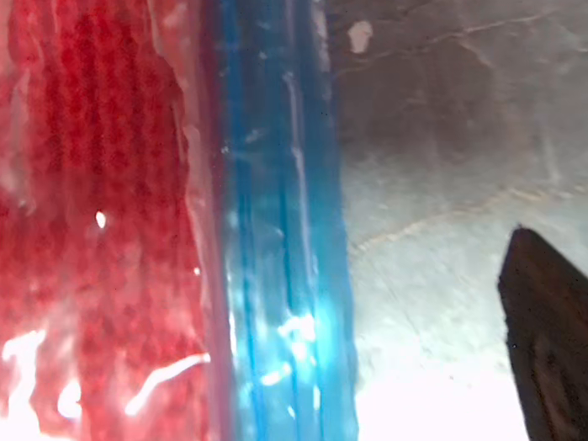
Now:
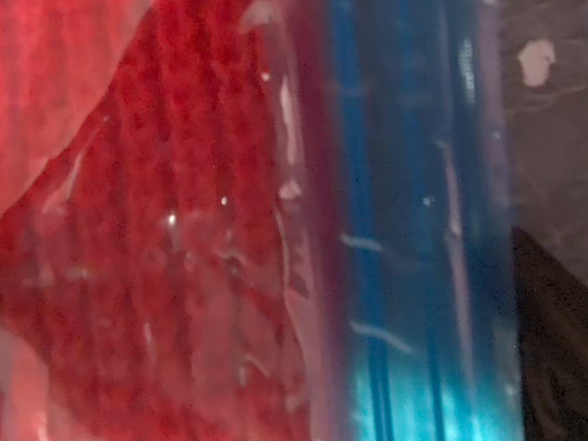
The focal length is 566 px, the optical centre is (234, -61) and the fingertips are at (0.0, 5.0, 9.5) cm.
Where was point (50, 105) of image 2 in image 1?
[2, 71]
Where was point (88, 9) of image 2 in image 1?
out of view
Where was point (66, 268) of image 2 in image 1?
[9, 198]
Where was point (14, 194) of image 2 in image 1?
out of view
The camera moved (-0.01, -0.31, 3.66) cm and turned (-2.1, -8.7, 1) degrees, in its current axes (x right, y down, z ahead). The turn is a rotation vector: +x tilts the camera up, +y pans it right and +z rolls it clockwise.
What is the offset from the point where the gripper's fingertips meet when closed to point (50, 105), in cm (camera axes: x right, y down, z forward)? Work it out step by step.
In image 1: (2, 71)
Lens distortion: small
Without the rotation = (2, 71) rotated by (2.1, 8.7, -1) degrees = (101, 47)
Shift in y = 47 - 105 = -58 px
Pixels from centre = 47 - (-61) = 108 px
Depth = (focal length * move down - pixels from centre * move ahead) / shift = (566 * (-0.31) - 108 * 3.66) / (-58) = (-175.46 - 395.28) / (-58) = -570.74 / (-58) = 9.8 cm
Right of the camera: about -3.2 cm
Down from the camera: about 2.7 cm
Offset = (right, down, depth) - fingertips = (-3.2, 2.7, 9.8) - (0.0, 5.0, 9.5) = (-3.2, -2.3, 0.3) cm
Would closing now pinch that exact spot? no
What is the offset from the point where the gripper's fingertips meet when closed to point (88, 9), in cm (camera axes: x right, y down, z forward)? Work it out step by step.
In image 1: out of view, so can't triangulate
Depth: about 8.8 cm
Right of the camera = (x - centre x) * depth / focal length = (88 - 234) * 8.8 / 566 = -2.3 cm
Down from the camera = (y - centre y) * depth / focal length = (9 - (-61)) * 8.8 / 566 = 1.1 cm
Offset = (right, down, depth) - fingertips = (-2.3, 1.1, 8.8) - (0.0, 5.0, 9.5) = (-2.3, -3.9, -0.7) cm
Would closing now pinch that exact spot? no
